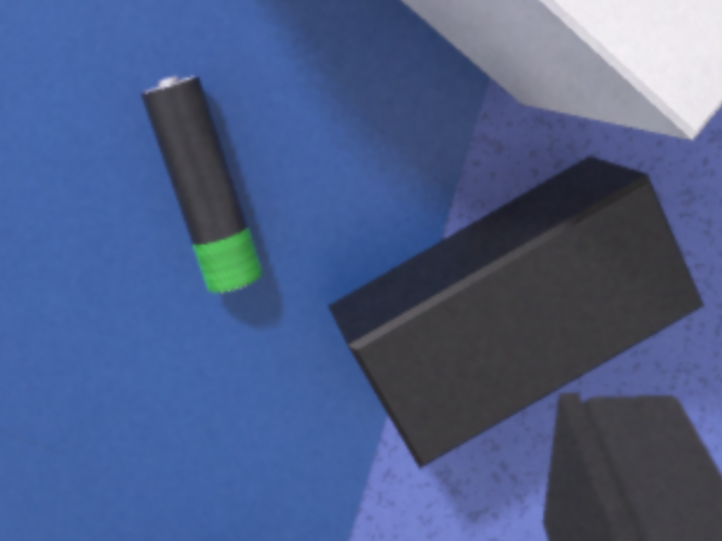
distance from point 52,92 to the battery at 203,182? -> I'd say 4 cm.
At what distance from the camera does the battery at 203,182 appear? -> Estimated at 22 cm.
How far away does point 382,135 sit from the point where this was shot? -> Somewhere near 24 cm.
What depth does the camera see point 290,382 at? -> Roughly 25 cm.
